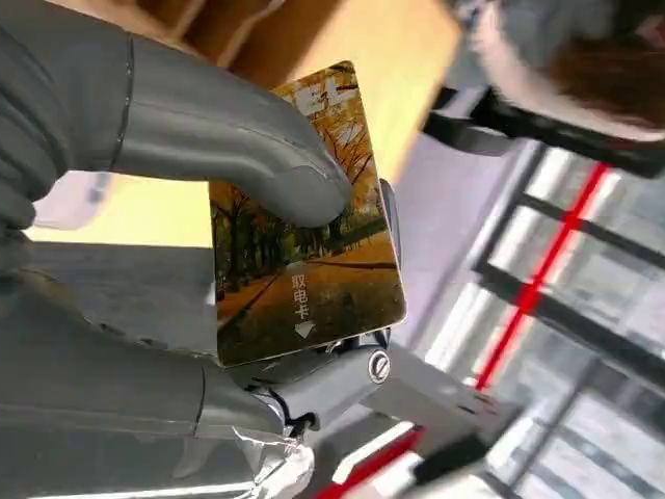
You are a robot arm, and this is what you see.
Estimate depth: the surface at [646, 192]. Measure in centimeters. About 273.5 centimeters
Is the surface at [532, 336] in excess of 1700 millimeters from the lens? Yes
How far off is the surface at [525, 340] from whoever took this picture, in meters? About 3.189 meters
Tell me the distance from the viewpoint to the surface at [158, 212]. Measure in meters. About 0.394 meters
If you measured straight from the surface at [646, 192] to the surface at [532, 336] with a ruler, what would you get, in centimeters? About 118.4 centimeters
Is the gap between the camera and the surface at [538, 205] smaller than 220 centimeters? No
